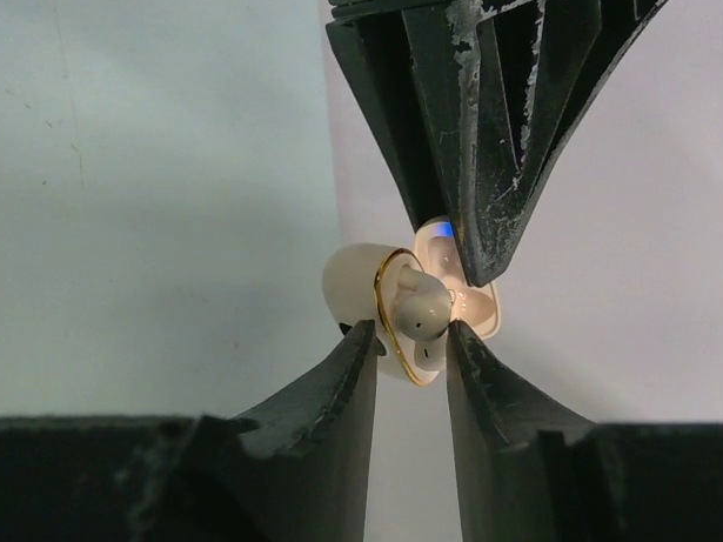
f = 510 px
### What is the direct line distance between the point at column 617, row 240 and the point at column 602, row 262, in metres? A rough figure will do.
That's roughly 0.03 metres.

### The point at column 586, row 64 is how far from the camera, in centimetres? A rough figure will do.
It's 13 centimetres away.

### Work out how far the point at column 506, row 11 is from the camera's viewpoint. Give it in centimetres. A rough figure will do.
The depth is 11 centimetres.

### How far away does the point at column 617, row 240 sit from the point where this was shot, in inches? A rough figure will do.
Roughly 22 inches from the viewpoint.

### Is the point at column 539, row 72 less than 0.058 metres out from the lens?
No.

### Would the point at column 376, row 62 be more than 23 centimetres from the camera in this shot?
No.

